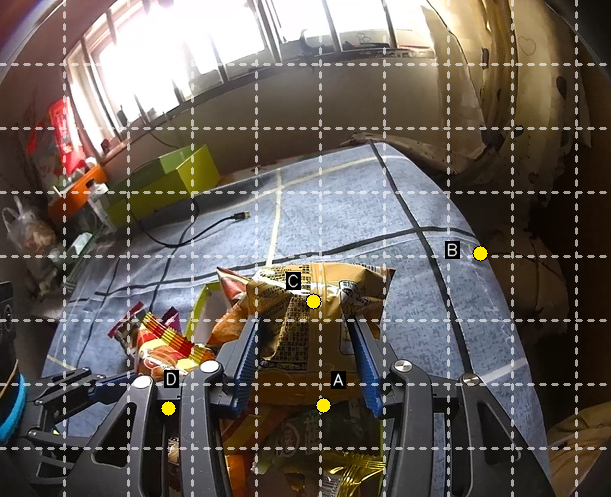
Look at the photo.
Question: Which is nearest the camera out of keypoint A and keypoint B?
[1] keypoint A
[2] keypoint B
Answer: [1] keypoint A

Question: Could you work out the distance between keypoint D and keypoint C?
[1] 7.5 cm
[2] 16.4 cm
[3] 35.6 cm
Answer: [1] 7.5 cm

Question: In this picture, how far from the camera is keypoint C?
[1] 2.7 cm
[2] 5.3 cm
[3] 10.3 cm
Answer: [3] 10.3 cm

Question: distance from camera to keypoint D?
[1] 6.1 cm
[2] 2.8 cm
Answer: [1] 6.1 cm

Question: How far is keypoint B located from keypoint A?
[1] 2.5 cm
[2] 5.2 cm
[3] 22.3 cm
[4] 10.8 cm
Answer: [3] 22.3 cm

